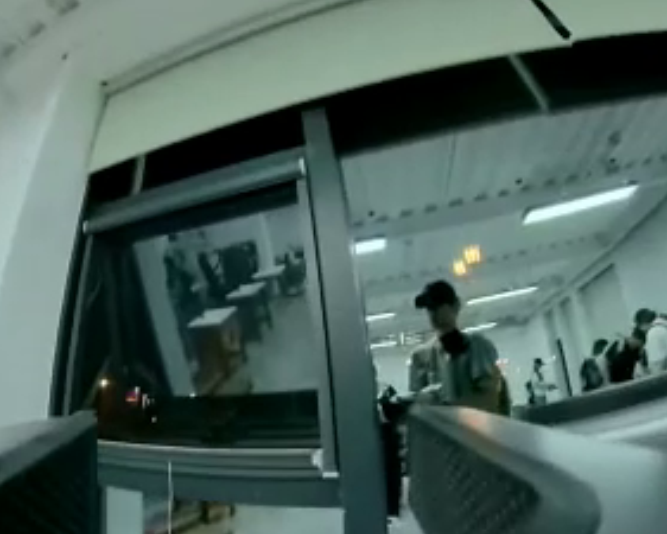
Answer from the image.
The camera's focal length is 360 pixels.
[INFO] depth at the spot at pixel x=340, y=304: 81.8 centimetres
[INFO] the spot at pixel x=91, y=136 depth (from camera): 116.3 centimetres
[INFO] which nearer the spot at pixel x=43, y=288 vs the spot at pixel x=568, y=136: The spot at pixel x=43, y=288
